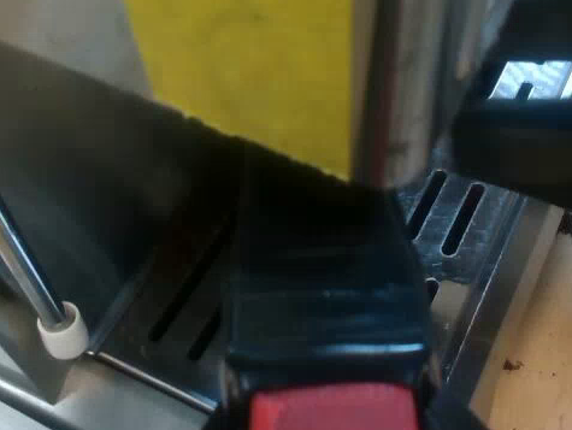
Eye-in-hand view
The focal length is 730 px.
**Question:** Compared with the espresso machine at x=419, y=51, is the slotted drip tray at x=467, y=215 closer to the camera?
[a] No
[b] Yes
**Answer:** a

